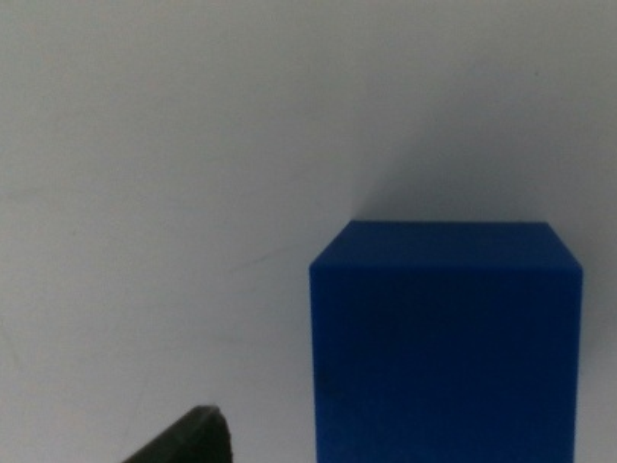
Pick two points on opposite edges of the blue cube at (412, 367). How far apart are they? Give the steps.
Actual size: about 4.8 cm
Endpoints: (315, 367), (577, 369)
Size in the image = sqrt((577 - 315)^2 + (369 - 367)^2) = 262 px
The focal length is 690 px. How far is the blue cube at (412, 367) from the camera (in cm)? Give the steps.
Depth = focal length * actual size / size in the image = 690 * 4.8 / 262 = 12.6 cm
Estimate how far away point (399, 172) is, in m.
0.164
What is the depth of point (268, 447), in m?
0.185
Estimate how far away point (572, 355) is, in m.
0.125
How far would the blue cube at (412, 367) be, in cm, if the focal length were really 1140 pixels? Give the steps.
Depth = focal length * actual size / size in the image = 1140 * 4.8 / 262 = 20.9 cm
